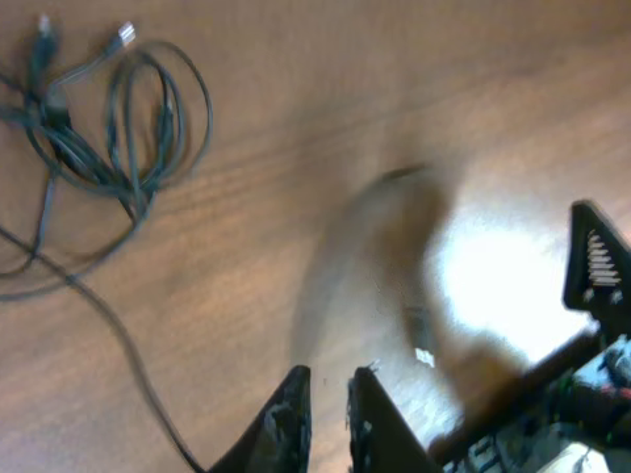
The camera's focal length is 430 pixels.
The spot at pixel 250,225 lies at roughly 379 millimetres from the camera.
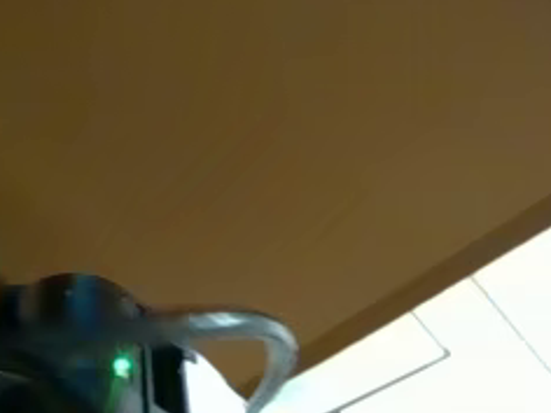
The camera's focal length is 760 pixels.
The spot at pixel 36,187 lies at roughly 979 millimetres from the camera.
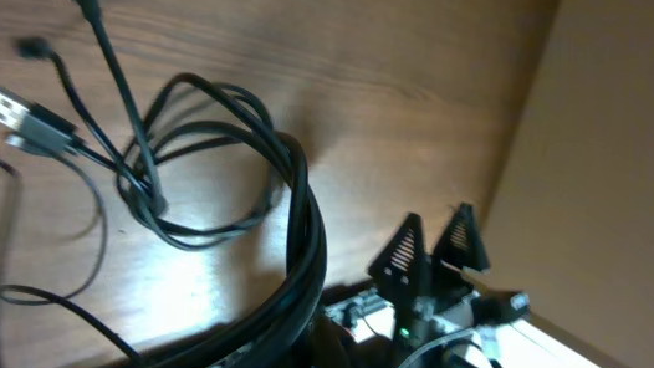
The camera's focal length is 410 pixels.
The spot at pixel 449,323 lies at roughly 414 millimetres from the camera.
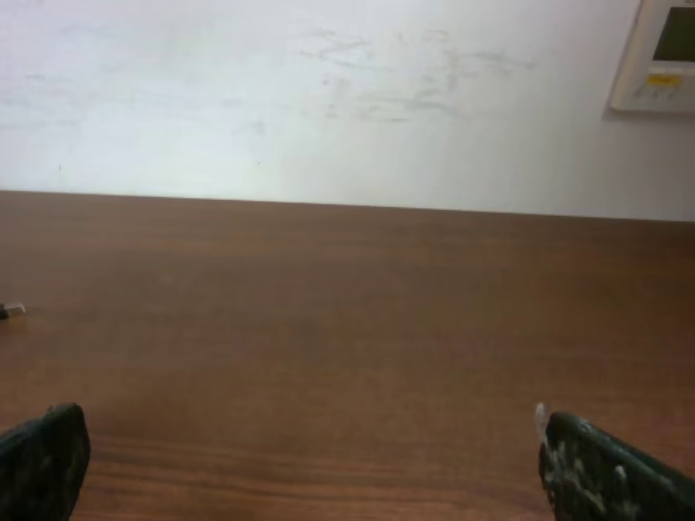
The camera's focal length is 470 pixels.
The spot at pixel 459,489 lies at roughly 276 millimetres from the camera.
